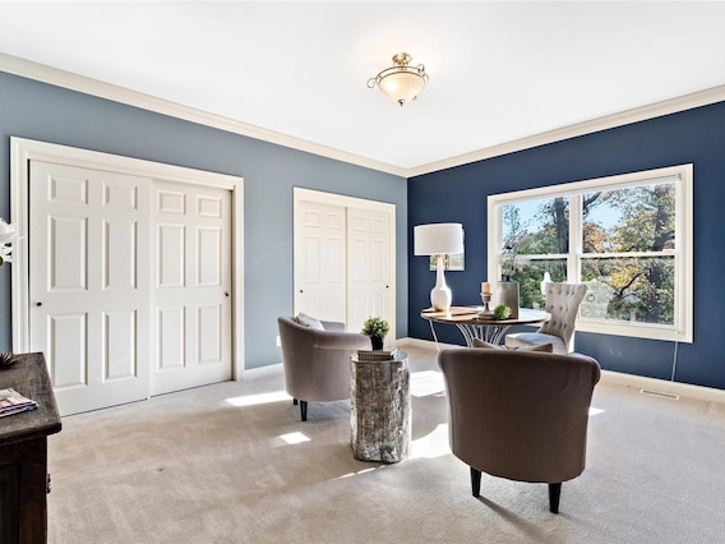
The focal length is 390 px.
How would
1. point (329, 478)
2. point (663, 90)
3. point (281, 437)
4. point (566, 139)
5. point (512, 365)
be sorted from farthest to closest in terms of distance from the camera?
point (566, 139)
point (663, 90)
point (281, 437)
point (329, 478)
point (512, 365)

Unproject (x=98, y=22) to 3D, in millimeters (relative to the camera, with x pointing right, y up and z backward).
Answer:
(-1576, 1494, -2374)

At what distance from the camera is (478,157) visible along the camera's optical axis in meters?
4.93

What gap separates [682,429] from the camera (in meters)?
2.68

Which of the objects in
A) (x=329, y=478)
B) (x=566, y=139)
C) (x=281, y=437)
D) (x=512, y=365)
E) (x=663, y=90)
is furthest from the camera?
(x=566, y=139)

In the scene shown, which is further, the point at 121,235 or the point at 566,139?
the point at 566,139

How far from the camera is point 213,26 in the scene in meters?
2.40

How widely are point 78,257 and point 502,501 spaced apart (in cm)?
340

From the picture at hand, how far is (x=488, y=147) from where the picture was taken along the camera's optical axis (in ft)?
15.6

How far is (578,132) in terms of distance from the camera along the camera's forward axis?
4.00 m

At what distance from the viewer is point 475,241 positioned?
198 inches

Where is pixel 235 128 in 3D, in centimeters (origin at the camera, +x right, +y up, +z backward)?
(-127, 145, -396)

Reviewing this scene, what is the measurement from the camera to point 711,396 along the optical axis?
3.26 meters

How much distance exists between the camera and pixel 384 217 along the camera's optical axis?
219 inches

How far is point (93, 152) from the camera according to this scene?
10.4 feet

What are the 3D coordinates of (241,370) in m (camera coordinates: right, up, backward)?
(-1.22, -1.00, -3.99)

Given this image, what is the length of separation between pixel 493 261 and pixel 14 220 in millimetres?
4574

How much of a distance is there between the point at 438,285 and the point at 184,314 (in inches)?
94.5

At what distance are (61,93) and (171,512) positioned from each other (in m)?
3.09

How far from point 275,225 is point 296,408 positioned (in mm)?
1995

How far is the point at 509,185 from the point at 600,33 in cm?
230

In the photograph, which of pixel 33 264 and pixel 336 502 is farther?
pixel 33 264
